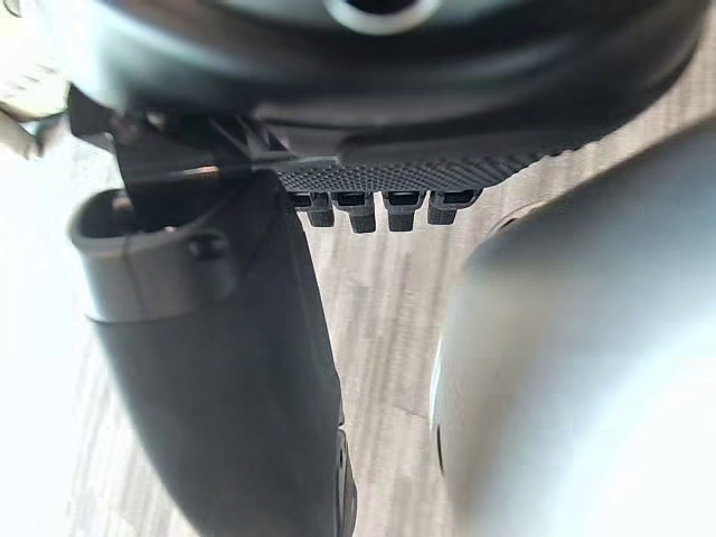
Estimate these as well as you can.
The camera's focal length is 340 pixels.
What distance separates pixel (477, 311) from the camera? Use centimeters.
11.0 cm
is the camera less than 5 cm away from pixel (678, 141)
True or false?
false
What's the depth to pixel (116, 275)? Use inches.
1.5 in
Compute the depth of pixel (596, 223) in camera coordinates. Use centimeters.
12.0 cm
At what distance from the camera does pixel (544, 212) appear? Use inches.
5.1 in
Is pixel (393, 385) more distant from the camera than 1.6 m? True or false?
false
